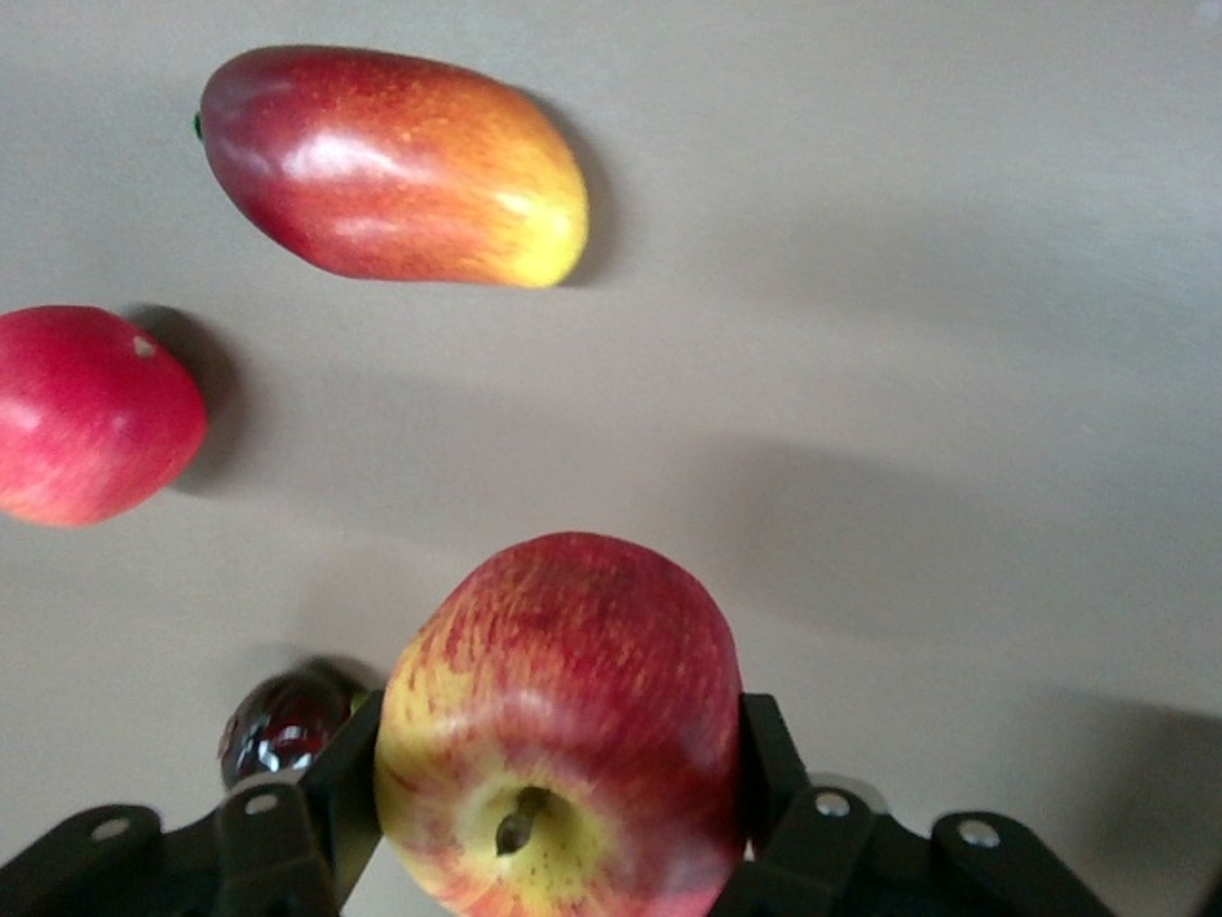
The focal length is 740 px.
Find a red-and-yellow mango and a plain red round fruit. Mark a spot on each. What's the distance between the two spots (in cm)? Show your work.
Red-and-yellow mango: at (390, 169), depth ≈ 20.3 cm
Plain red round fruit: at (90, 417), depth ≈ 24.0 cm
Offset in the image plane ≈ 12.8 cm
Depth offset = 24.0 - 20.3 = 3.7 cm
Straight-line distance = √(offset in the image plane² + depth offset²) = √(12.8² + 3.7²) = 13.3 cm
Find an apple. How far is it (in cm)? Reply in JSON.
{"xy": [562, 726], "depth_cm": 11.7}
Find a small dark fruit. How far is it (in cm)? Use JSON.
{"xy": [283, 726], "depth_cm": 29.5}
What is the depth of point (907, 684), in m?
0.29
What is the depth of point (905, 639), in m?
0.29
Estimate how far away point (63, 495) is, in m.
0.25
